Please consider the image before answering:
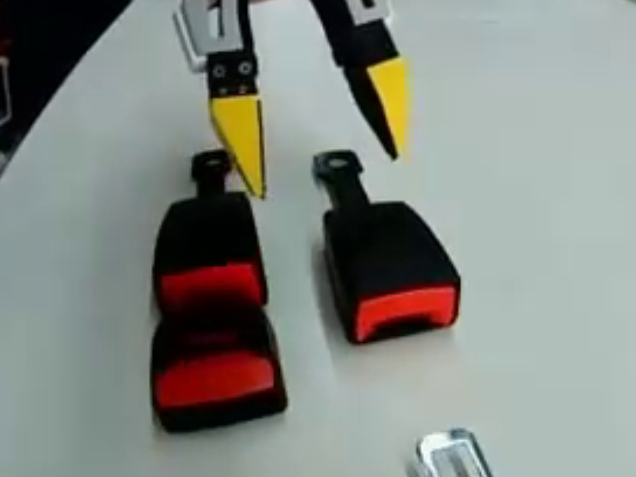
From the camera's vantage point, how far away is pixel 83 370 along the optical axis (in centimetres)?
21.1

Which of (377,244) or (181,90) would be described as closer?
(377,244)

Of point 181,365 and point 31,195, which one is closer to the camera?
point 181,365

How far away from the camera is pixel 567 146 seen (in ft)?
1.195

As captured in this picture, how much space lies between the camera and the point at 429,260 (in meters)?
0.210

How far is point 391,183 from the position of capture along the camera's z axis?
317 millimetres

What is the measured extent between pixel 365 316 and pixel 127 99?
0.388 metres

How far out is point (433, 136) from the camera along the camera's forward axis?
0.368 metres

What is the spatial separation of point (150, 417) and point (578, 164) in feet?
1.099

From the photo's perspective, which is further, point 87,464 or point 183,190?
point 183,190

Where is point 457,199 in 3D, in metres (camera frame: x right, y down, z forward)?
(0.086, -0.025, 0.302)

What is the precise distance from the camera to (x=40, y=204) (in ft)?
1.074

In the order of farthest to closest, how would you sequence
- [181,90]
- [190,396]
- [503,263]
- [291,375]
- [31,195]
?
[181,90], [31,195], [503,263], [291,375], [190,396]

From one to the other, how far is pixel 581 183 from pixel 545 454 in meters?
0.224

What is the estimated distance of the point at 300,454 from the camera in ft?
0.573

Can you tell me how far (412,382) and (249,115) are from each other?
5.43 inches

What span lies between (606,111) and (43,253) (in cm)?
49.6

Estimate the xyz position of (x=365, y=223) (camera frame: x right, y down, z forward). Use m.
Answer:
(0.023, -0.007, 0.236)

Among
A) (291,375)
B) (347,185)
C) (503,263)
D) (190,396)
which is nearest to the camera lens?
(190,396)

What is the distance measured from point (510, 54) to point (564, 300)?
1.331ft

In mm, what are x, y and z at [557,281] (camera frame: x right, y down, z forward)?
(127, 21, 242)

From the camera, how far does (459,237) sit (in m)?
0.273

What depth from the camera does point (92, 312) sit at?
0.240m
